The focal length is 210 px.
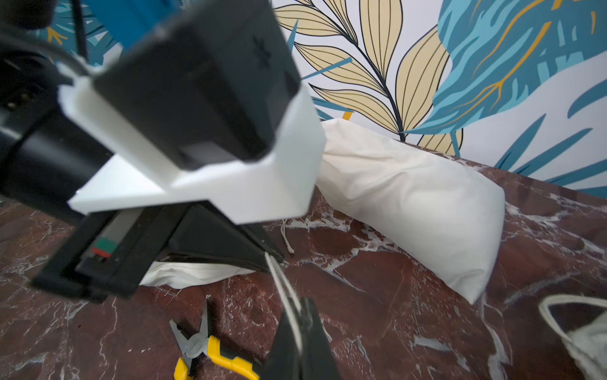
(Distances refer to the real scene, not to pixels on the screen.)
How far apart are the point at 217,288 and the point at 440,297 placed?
10.96 inches

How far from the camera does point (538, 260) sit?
0.27 m

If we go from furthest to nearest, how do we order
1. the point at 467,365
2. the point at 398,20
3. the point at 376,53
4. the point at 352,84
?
the point at 352,84 → the point at 376,53 → the point at 398,20 → the point at 467,365

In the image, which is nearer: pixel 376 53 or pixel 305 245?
pixel 305 245

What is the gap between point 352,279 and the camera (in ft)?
0.90

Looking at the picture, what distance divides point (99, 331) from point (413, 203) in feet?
1.32

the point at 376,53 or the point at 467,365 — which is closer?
the point at 467,365

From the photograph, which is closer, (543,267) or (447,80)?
(543,267)

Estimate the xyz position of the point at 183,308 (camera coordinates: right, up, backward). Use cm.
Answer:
(-14.4, -14.2, -26.6)

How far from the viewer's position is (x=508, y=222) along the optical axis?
31.5cm

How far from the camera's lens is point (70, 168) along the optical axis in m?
0.09

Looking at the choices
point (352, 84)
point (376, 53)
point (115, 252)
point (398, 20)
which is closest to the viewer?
point (115, 252)

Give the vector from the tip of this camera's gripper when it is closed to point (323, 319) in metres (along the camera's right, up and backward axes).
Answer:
(0.028, -0.092, -0.150)

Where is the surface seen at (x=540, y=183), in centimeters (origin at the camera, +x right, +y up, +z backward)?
(41.4, 0.5, -36.2)

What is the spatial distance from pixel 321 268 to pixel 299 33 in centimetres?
49.2

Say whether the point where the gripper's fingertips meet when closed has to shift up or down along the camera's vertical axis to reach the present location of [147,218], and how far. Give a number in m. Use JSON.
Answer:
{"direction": "up", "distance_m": 0.038}

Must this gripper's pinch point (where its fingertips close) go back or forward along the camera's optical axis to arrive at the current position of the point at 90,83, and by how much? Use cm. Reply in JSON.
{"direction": "back", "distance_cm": 5.0}

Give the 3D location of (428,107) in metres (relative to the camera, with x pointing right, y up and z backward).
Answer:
(0.262, 0.149, -0.428)

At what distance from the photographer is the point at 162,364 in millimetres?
228

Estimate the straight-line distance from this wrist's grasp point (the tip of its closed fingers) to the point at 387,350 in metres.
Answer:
0.19

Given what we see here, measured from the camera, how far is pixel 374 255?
0.970 ft

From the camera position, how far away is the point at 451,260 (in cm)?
23.3

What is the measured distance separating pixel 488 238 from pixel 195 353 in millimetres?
328

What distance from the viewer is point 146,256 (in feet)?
0.29

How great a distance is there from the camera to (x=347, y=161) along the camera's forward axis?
0.28 meters

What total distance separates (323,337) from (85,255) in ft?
0.30

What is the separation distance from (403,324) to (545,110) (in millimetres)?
386
